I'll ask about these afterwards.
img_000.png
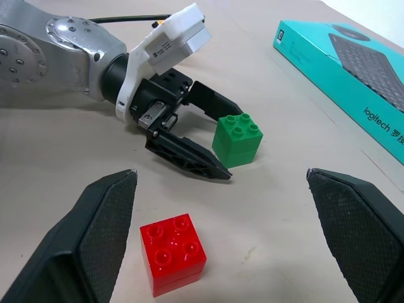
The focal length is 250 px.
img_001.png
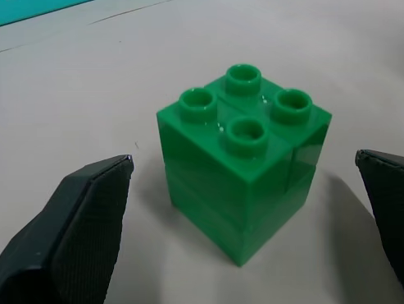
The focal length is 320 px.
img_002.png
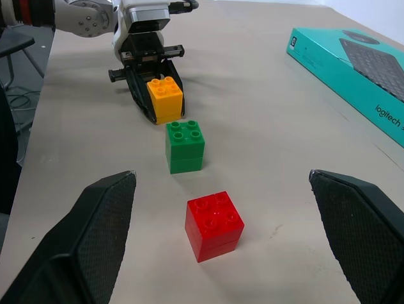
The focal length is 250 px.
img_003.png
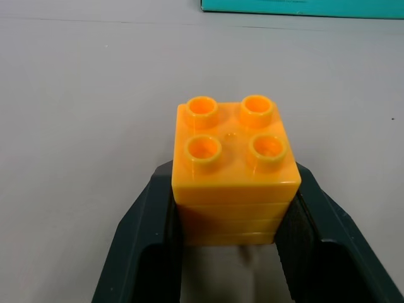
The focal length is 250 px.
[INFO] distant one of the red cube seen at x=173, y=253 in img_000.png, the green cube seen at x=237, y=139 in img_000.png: the green cube
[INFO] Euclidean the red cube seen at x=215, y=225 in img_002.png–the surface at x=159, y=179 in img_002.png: 8.7 cm
